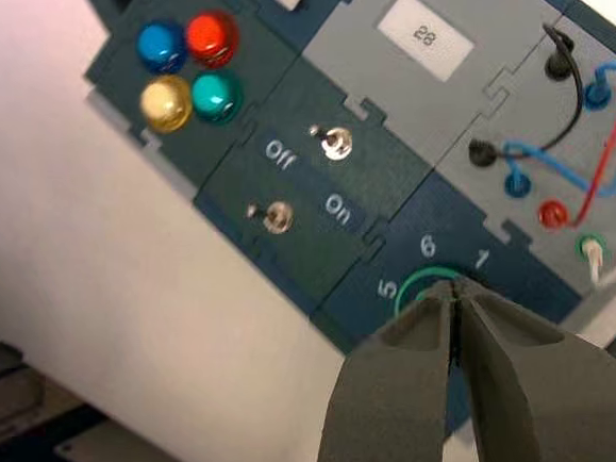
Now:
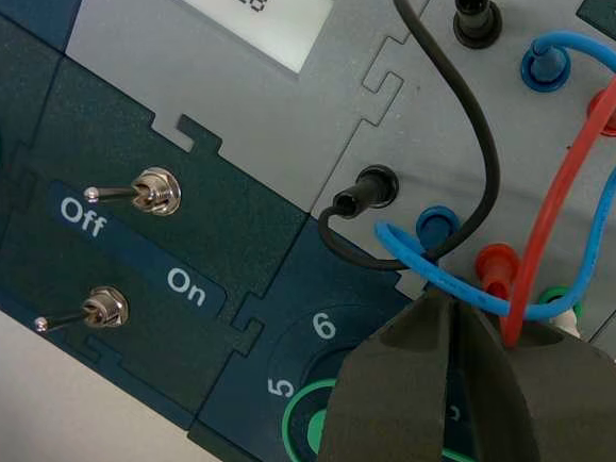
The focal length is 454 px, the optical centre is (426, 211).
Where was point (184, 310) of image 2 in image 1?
[331, 225]
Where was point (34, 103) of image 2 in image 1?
[271, 81]
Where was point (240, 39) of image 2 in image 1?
[413, 59]
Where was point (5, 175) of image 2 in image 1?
[237, 122]
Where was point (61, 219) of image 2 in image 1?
[265, 154]
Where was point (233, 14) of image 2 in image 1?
[412, 45]
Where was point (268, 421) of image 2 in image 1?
[374, 313]
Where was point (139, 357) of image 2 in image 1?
[289, 257]
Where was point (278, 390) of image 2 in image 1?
[385, 290]
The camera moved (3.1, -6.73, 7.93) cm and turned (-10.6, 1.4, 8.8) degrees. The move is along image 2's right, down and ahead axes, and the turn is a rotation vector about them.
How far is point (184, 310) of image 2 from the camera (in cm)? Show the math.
Same point in image 1: (331, 225)
Lens distortion: small
With the camera's turn undone = (331, 225) rotated by (10.6, -1.4, -8.8) degrees = (315, 156)
Disparity in y = 156 - 310 = -154 px
Pixels from centre = 156 - 211 = -55 px
Depth = (focal length × move down - pixels from centre × move ahead) / disparity = (454 × (-6.73) - (-55) × 7.93) / (-154) = (-3055.42 - (-436.15)) / (-154) = -2619.27 / (-154) = 17.0 cm
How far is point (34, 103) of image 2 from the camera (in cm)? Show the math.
Same point in image 1: (271, 81)
Lens distortion: small
With the camera's turn undone = (271, 81) rotated by (10.6, -1.4, -8.8) degrees = (221, 12)
Disparity in x = 221 - 34 = 187 px
Pixels from centre = 221 - 426 = -205 px
Depth = (focal length × move right - pixels from centre × move ahead) / disparity = (454 × 3.1 - (-205) × 7.93) / 187 = (1407.4 - (-1625.65)) / 187 = 3033.05 / 187 = 16.2 cm
